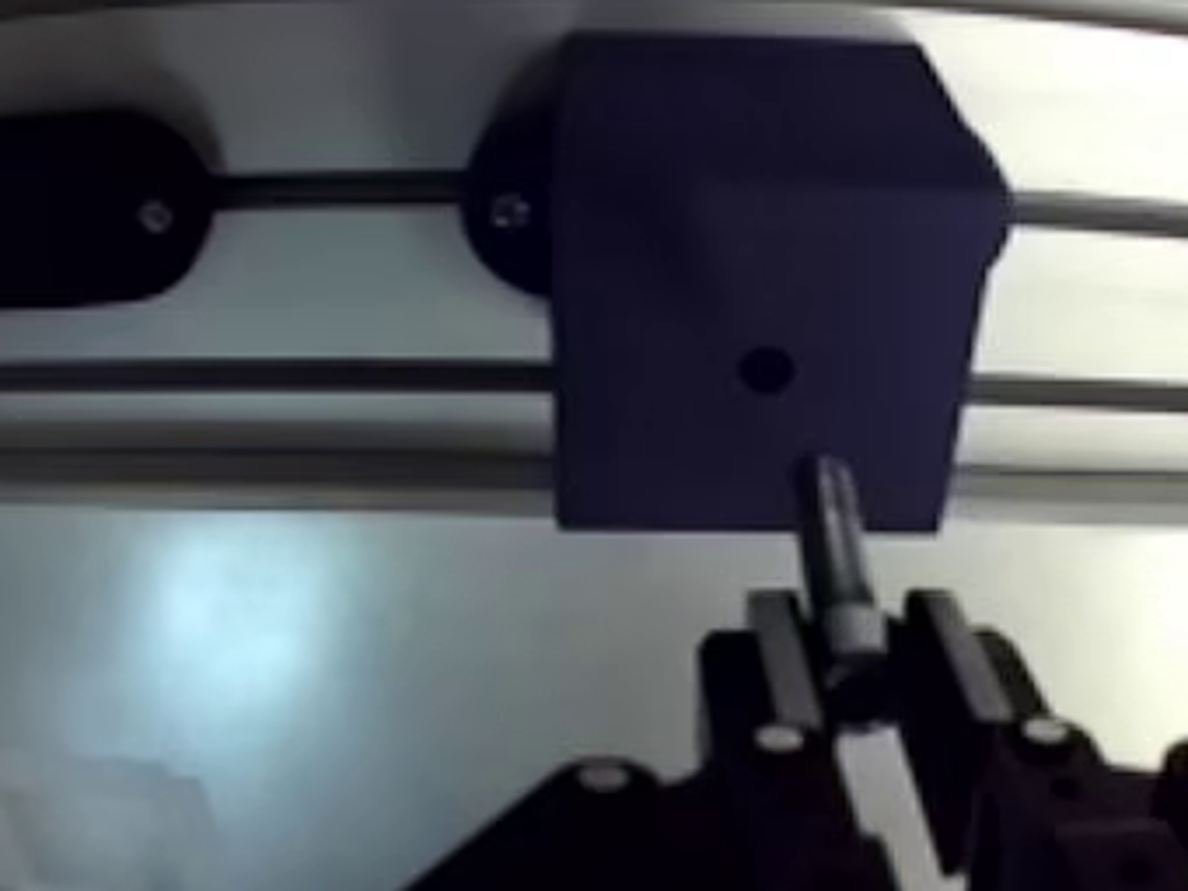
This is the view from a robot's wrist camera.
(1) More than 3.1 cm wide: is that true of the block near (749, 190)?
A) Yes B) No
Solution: A)
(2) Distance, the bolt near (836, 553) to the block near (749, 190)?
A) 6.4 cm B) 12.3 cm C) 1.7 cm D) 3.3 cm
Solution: A)
